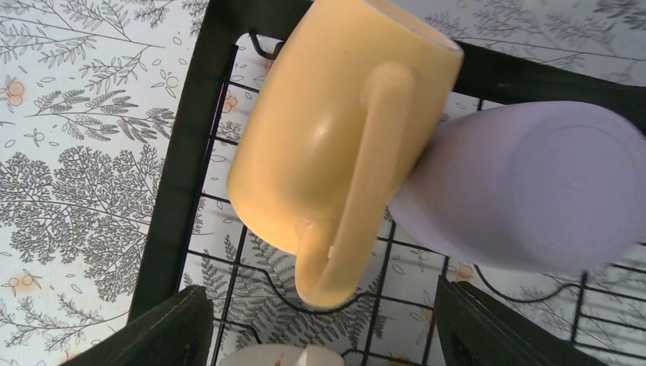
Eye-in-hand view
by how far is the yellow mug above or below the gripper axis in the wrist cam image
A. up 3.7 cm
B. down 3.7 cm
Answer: A.
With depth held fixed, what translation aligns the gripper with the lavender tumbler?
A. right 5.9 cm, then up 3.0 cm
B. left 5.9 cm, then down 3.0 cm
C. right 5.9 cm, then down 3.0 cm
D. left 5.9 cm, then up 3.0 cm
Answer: A.
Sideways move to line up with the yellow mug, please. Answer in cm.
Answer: Left 0.5 cm.
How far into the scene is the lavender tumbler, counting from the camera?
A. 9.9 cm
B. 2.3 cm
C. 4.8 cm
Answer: A.
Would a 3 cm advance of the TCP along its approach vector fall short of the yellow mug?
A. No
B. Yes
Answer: B.
